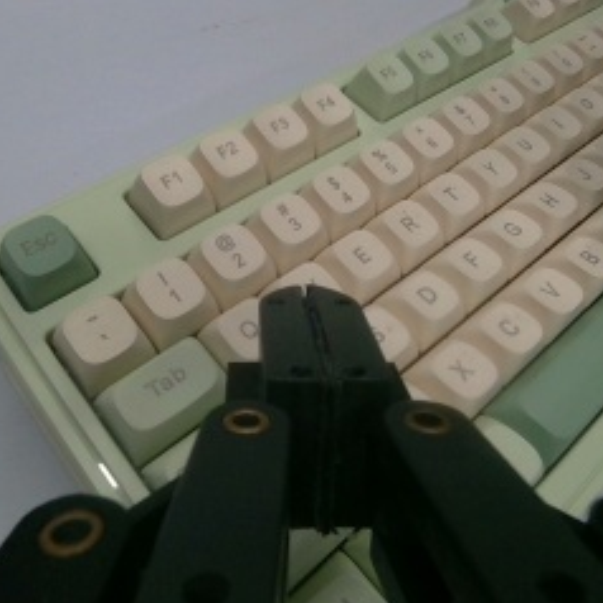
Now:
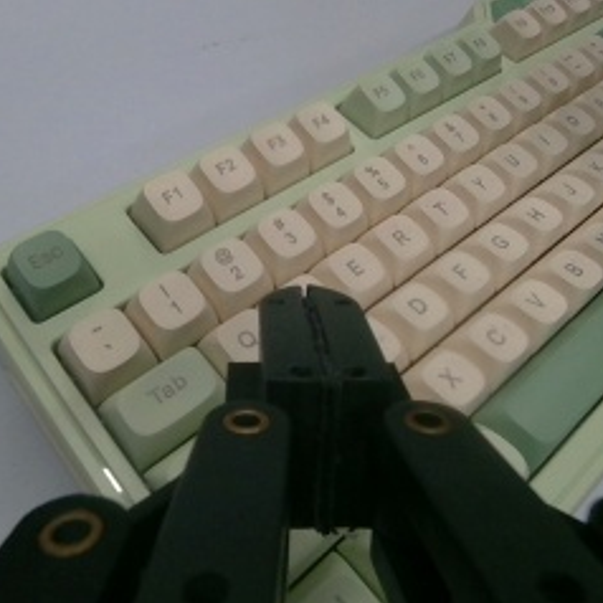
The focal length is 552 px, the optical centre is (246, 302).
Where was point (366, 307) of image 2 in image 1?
[371, 299]
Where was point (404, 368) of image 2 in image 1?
[411, 361]
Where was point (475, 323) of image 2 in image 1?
[486, 312]
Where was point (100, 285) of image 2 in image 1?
[95, 272]
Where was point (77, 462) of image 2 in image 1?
[72, 457]
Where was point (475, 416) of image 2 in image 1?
[486, 410]
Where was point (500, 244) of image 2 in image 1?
[512, 231]
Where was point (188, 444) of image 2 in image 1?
[188, 441]
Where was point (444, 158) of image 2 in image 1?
[454, 142]
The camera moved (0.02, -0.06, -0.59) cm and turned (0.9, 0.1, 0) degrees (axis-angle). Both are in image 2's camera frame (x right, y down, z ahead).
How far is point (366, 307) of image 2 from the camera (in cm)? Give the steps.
Same point in image 1: (371, 299)
Lens distortion: small
Without the rotation = (371, 299) rotated by (-0.9, -0.1, 0) degrees = (370, 308)
Disparity in x = 370 - 366 = 4 px, too small to triangulate
Estimated depth: about 14.8 cm
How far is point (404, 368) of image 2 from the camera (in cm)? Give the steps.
Same point in image 1: (411, 361)
Lens distortion: small
Without the rotation = (411, 361) rotated by (-0.9, -0.1, 0) degrees = (410, 370)
Disparity in x = 410 - 404 = 6 px, too small to triangulate
Estimated depth: about 13.7 cm
